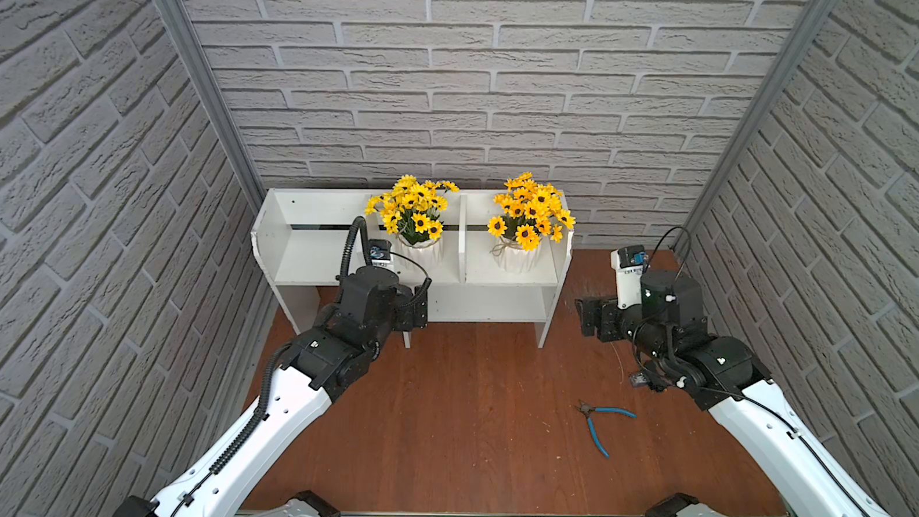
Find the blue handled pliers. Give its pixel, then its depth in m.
(588, 411), 0.917 m
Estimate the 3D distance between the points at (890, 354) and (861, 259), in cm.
15.8
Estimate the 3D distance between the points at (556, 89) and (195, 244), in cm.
84.3
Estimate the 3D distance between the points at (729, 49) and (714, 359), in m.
0.72
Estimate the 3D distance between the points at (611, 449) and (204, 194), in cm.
102.4
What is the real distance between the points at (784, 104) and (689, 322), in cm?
68.7
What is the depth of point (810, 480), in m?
0.41
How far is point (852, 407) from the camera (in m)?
0.72
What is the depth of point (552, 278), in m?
0.83
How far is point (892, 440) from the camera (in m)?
0.65
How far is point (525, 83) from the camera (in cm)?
91.4
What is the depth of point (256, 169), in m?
1.09
